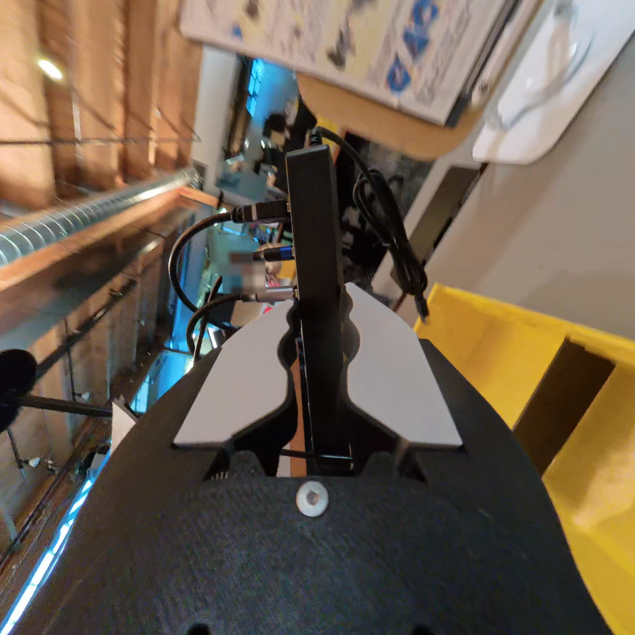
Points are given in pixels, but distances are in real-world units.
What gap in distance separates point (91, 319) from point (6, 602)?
3.834 metres

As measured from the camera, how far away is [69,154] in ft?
10.873

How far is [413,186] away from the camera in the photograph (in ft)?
6.749

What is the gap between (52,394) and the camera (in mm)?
3982

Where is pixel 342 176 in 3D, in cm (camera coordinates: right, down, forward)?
(19.1, -106.9, 201.4)

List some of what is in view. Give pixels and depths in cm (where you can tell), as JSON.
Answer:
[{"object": "black USB hub", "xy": [314, 213], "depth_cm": 12.6}, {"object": "silver plug", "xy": [271, 295]}, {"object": "blue-banded plug", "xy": [276, 254], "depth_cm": 14.5}, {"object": "black plug", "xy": [264, 210], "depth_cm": 13.8}]

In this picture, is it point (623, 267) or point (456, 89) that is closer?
point (623, 267)

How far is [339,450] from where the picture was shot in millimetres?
147

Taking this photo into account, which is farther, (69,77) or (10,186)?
(69,77)

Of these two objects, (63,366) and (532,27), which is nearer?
(532,27)

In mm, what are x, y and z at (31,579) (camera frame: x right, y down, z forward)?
(-4083, 3738, 3800)

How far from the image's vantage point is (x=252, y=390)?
77 mm

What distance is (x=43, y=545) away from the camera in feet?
13.465

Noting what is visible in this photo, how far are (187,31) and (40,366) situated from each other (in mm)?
4374

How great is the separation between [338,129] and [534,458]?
1475mm

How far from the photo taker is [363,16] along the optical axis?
30.5 centimetres

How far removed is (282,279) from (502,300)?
69.83 inches

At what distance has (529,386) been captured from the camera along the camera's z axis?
0.297 m
